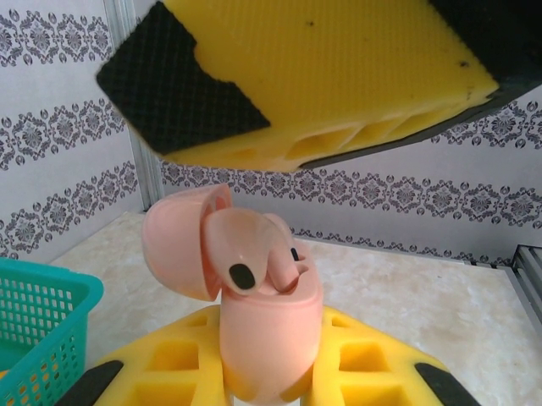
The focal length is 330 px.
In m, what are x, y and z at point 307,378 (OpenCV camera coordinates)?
(0.008, 0.032, 0.061)

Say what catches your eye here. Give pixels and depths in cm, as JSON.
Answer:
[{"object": "pale pink charging case", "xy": [271, 331], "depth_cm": 5.7}]

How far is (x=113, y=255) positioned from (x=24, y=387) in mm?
312

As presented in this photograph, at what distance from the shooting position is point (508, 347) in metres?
0.378

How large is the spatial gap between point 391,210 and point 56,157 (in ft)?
1.922

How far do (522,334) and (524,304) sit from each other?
0.072m

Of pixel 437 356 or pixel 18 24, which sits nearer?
pixel 437 356

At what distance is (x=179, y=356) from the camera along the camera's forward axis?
0.228 ft

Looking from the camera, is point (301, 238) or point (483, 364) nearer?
point (483, 364)

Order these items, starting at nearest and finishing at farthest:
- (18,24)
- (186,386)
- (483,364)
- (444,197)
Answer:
(186,386) < (483,364) < (18,24) < (444,197)

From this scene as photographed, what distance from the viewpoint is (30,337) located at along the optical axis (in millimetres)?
376

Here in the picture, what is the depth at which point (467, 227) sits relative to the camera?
0.578 metres

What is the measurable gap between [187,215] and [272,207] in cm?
62.9

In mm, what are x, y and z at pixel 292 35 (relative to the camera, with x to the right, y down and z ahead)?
(4, -26, 50)

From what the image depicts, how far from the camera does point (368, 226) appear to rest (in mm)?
638

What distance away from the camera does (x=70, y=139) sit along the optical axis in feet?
1.850

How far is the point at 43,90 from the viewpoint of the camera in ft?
1.666

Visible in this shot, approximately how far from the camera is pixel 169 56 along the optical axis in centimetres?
4.5
